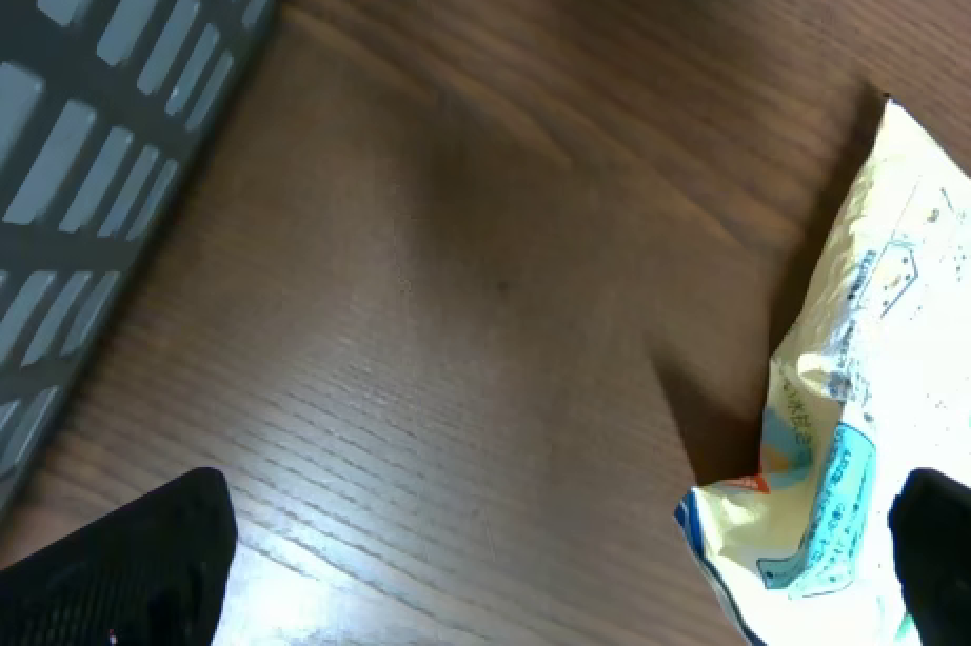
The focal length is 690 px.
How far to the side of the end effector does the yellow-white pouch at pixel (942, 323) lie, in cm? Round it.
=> Right by 14 cm.
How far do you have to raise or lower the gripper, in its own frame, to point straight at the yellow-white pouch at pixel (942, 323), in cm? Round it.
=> Down by 6 cm.
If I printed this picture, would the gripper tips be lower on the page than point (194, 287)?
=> Yes.
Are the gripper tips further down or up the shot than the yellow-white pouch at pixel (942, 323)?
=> Down.
